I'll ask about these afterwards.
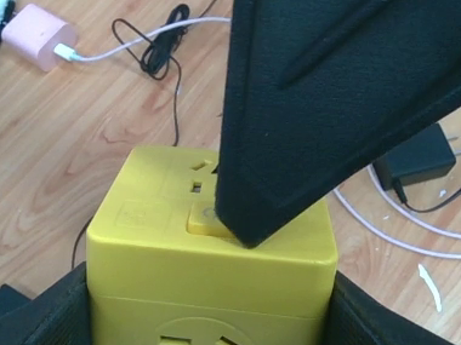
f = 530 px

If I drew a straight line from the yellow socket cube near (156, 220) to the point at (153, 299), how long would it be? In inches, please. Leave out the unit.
0.7
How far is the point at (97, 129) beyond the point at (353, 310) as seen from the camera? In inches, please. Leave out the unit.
12.1
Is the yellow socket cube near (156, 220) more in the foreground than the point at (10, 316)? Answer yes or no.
no
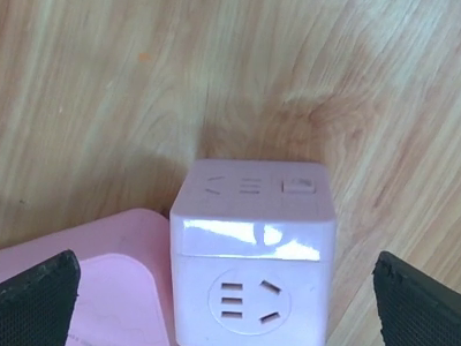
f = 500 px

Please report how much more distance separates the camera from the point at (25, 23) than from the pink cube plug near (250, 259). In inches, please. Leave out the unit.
1.5
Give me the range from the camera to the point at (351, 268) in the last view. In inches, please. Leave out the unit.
9.5
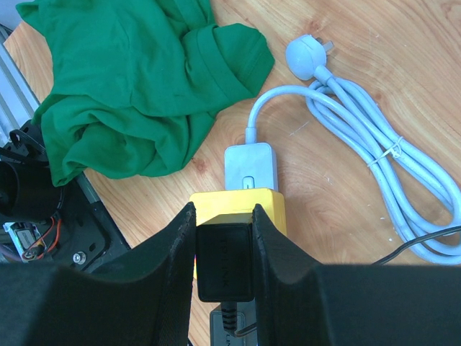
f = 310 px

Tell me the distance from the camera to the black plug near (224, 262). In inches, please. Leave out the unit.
4.9
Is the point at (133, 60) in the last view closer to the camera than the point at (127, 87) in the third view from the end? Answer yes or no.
yes
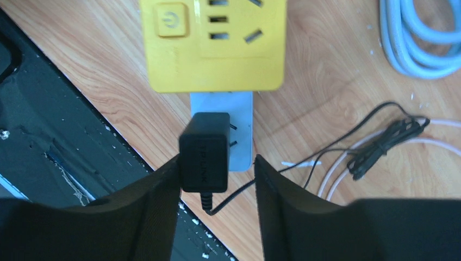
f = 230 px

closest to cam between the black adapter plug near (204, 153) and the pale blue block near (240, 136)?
black adapter plug
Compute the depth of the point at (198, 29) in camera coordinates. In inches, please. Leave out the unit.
3.7
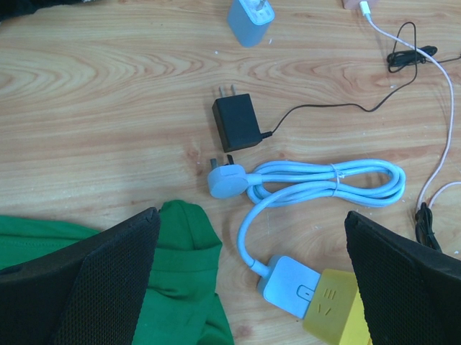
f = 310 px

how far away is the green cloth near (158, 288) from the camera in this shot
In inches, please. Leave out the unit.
9.6
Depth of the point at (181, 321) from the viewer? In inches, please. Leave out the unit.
9.5
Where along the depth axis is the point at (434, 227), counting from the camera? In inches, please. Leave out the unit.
13.9
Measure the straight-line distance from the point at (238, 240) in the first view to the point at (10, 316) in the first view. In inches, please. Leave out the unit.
1.9
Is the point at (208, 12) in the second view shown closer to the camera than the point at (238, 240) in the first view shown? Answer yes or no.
no
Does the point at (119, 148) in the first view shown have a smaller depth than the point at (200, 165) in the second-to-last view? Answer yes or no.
no
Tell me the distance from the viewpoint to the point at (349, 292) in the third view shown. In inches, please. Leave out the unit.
1.3
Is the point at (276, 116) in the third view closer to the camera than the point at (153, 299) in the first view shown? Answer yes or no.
no
